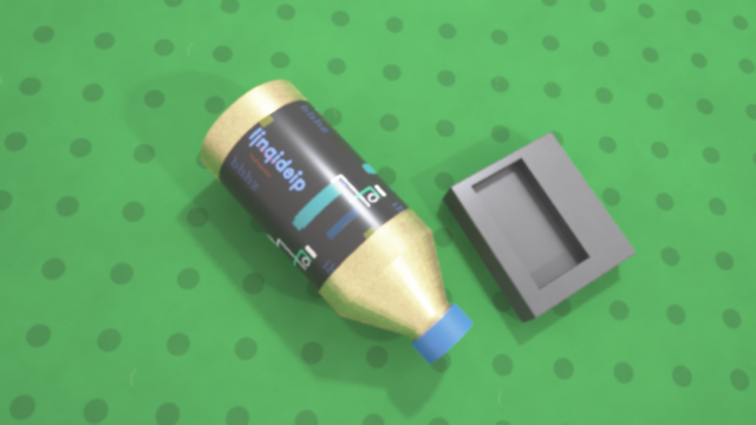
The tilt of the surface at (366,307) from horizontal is 60°.
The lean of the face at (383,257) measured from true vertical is 84°.
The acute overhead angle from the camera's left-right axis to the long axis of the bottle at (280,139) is 47°.
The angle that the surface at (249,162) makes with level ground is 36°.
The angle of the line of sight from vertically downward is 18°.
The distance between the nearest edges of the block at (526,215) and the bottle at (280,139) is 3.0 centimetres.
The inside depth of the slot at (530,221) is 1.0 centimetres.
